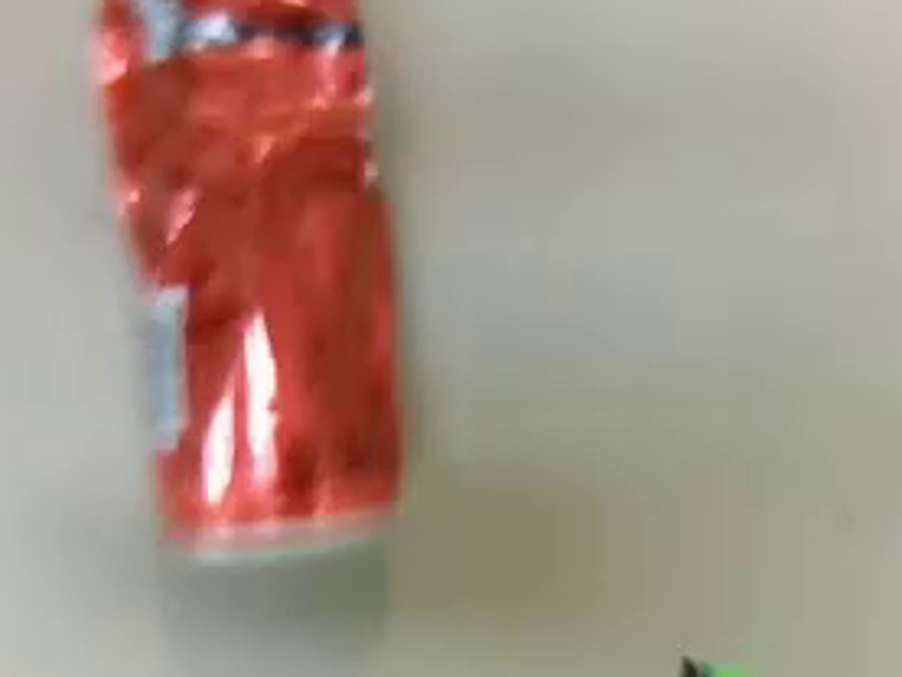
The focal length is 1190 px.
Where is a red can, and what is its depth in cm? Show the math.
Location: (229, 34)
Opposite edges: (128, 239), (386, 206)
Apparent span = √((386 − 128)² + (239 − 206)²) = 260 px
Real span ≈ 5.3 cm
Distance = focal length × real span ÷ apparent span = 1190 × 5.3 ÷ 260 = 24.3 cm
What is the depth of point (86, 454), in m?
0.28
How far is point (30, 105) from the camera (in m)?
0.27
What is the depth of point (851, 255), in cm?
26.1
